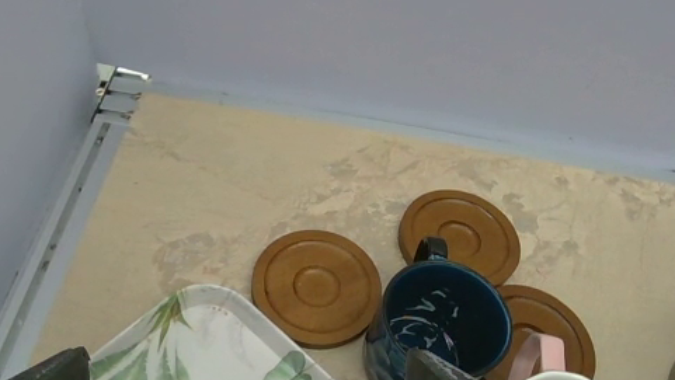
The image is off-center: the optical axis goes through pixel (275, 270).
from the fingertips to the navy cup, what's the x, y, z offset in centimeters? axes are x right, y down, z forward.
13.5, 0.4, 26.6
